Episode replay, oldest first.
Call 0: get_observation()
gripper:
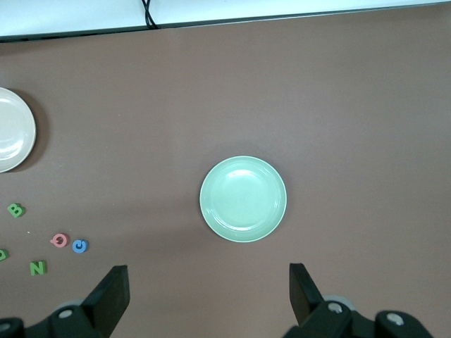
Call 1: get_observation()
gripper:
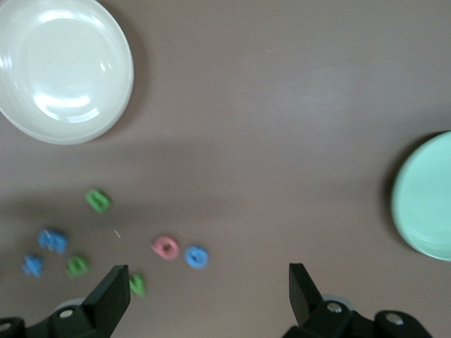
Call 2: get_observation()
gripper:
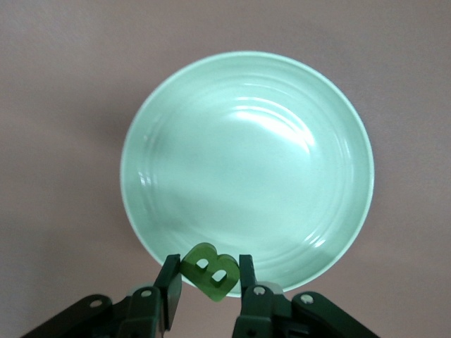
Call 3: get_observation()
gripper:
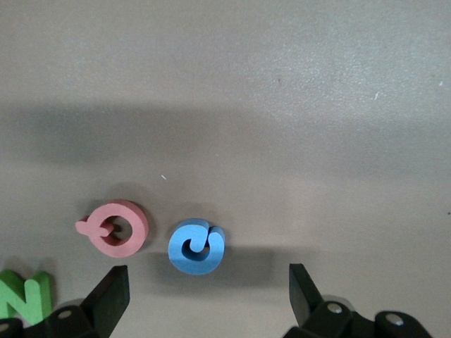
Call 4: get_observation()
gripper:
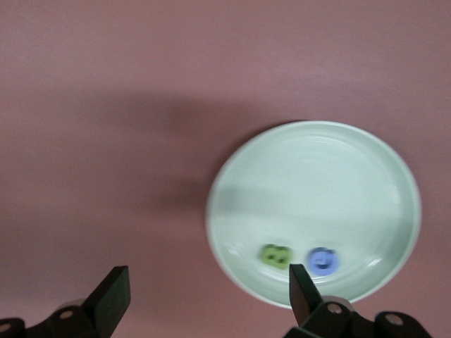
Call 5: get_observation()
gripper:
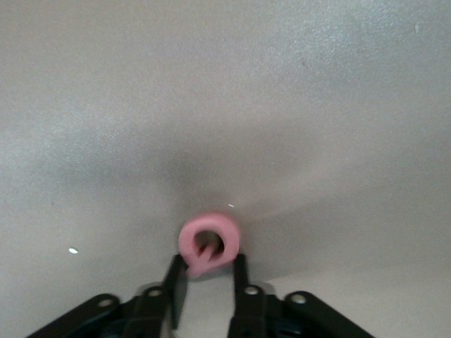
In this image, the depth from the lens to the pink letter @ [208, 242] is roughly 153 mm.
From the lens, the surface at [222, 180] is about 145 mm away.
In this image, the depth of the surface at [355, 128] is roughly 134 mm.
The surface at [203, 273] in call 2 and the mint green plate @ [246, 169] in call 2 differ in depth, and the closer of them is the surface at [203, 273] in call 2.
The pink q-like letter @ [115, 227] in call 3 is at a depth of 157 mm.
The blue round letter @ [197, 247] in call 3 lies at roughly 150 mm from the camera.
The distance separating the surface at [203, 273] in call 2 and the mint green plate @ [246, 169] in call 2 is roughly 104 mm.
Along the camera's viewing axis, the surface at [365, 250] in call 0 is 648 mm out.
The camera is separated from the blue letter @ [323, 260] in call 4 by 286 mm.
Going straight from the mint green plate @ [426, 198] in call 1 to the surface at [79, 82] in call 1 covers 540 mm.
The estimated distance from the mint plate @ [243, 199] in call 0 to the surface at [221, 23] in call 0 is 420 mm.
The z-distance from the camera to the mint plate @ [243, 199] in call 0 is 641 mm.
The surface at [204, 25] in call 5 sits 128 mm from the camera.
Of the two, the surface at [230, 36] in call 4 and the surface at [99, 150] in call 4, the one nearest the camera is the surface at [230, 36] in call 4.
